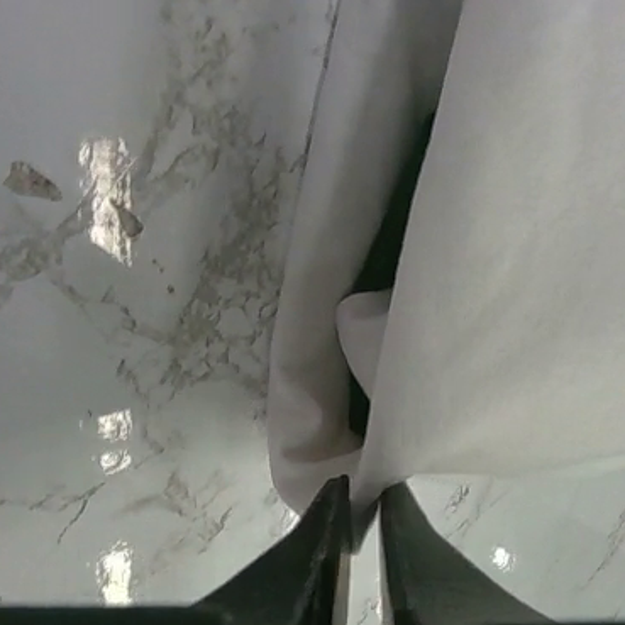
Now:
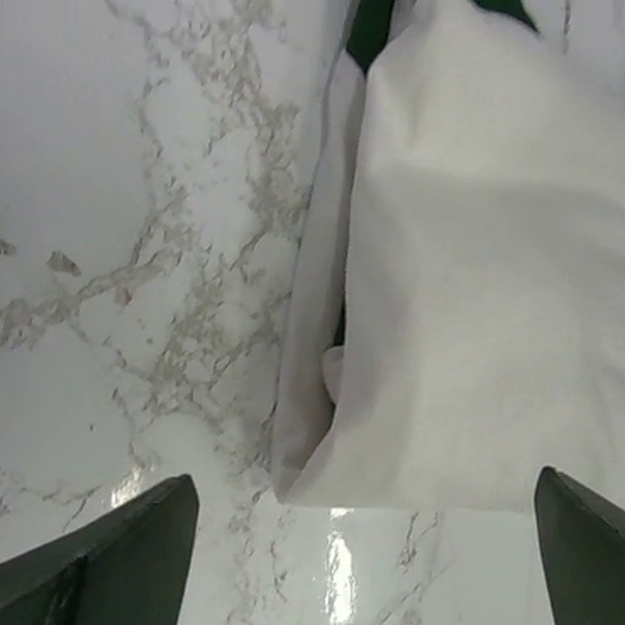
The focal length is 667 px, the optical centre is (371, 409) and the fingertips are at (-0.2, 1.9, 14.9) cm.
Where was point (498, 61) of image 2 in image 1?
out of view
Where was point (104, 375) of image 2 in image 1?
[104, 343]
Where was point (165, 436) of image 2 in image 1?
[190, 410]
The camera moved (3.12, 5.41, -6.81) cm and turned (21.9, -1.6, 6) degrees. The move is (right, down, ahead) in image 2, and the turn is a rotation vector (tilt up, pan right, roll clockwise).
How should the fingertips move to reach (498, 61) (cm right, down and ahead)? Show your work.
In image 1: out of view, so can't triangulate
Depth ≈ 23.1 cm
Right of the camera ≈ 4.5 cm
Down from the camera ≈ -12.2 cm
From the fingertips = (right, down, depth) - fingertips = (4.5, -12.2, 23.1) - (-0.2, 1.9, 14.9) = (4.7, -14.1, 8.2) cm
Would closing now pinch that exact spot? no
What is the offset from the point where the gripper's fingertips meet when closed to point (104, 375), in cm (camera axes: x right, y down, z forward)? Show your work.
In image 1: (104, 343)
Lens distortion: small
Corrected for the turn = (104, 343) rotated by (-21.9, 1.6, -6) degrees = (122, 631)
Parallax in y = 631 - 375 = 256 px
Pixels from centre = 631 - 409 = 222 px
Depth = (focal length × move down - pixels from centre × move ahead) / parallax = (667 × 5.41 - 222 × (-6.81)) / 256 = (3608.47 - (-1511.82)) / 256 = 5120.29 / 256 = 20.0 cm
Right of the camera = (x - centre x) × depth / focal length = (104 - 371) × 20.0 / 667 = -8.0 cm
Down from the camera = (y - centre y) × depth / focal length = (375 - 409) × 20.0 / 667 = -1.0 cm
From the fingertips = (right, down, depth) - fingertips = (-8.0, -1.0, 20.0) - (-0.2, 1.9, 14.9) = (-7.8, -2.9, 5.1) cm
Would closing now pinch that exact spot? no
